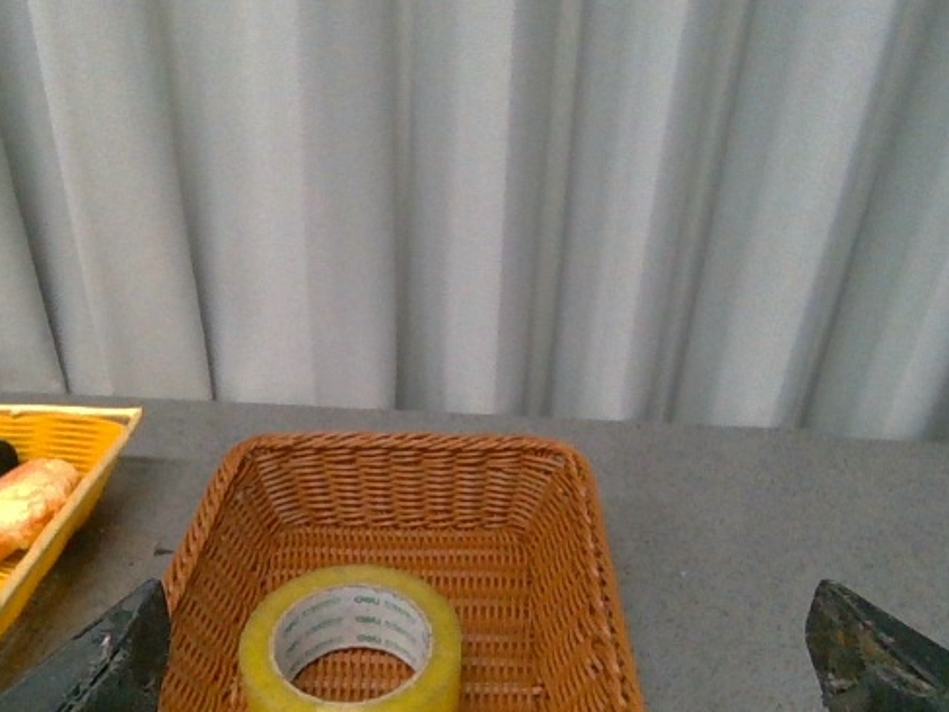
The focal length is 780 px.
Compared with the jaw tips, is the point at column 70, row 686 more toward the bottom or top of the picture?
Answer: bottom
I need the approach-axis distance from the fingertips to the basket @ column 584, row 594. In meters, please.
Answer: around 0.241 metres
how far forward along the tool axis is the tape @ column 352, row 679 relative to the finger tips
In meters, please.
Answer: around 0.223 metres
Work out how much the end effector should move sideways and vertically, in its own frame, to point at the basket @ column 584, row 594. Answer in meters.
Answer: 0.085 metres right and 0.219 metres down
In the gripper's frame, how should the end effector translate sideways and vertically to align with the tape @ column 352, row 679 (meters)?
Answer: 0.040 metres left and 0.265 metres down
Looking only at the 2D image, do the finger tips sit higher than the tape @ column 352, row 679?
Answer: yes
